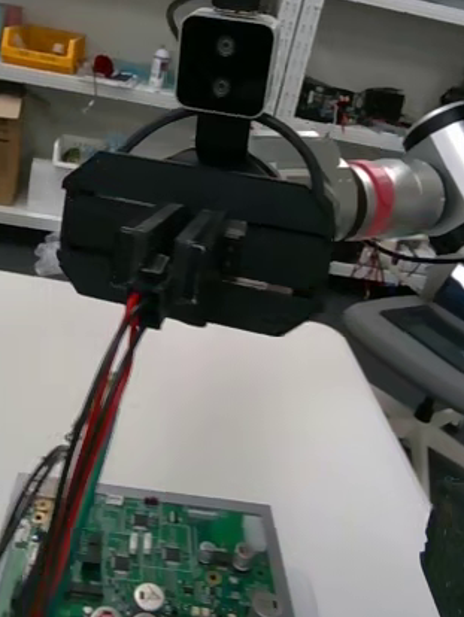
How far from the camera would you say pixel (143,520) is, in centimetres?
42.1
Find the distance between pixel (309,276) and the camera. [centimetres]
24.7
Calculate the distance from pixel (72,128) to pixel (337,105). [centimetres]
123.0
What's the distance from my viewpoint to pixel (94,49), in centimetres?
258.9
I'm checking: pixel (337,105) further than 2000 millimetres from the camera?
Yes
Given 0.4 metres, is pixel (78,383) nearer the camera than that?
No
